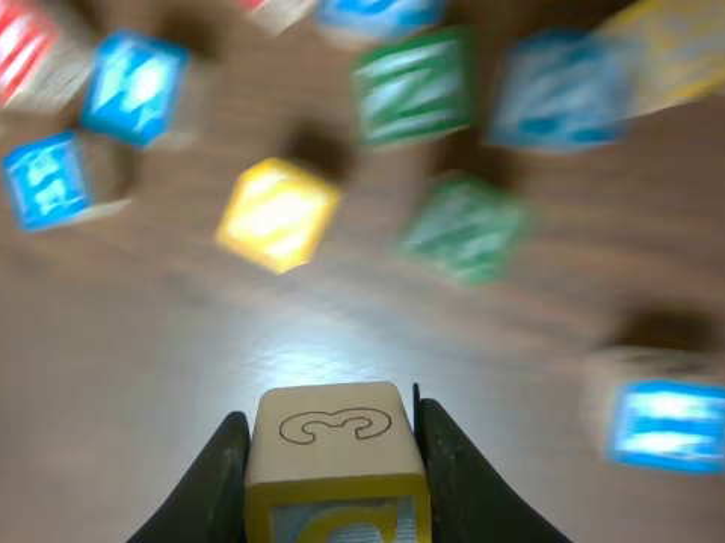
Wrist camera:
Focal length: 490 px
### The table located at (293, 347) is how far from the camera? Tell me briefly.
In camera coordinates, the table located at (293, 347) has a depth of 21.3 centimeters.

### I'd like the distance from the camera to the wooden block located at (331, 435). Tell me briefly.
The wooden block located at (331, 435) appears at a camera distance of 8.4 centimeters.

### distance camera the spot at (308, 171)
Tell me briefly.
The distance between the lens and the spot at (308, 171) is 19.5 centimeters.

